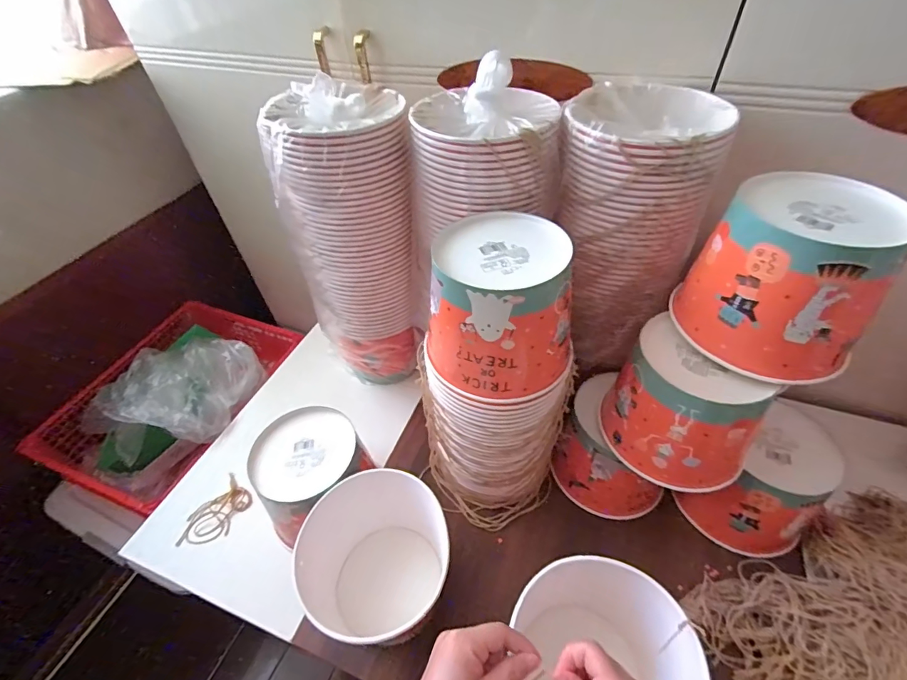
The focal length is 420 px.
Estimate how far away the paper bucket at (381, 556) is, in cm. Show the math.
Endpoints: (374, 468), (374, 645)
Physical size ≈ 20.1 cm
Apparent size = 645 − 468 = 177 px
Depth = focal length × physical size / apparent size = 420 × 20.1 / 177 = 47.7 cm
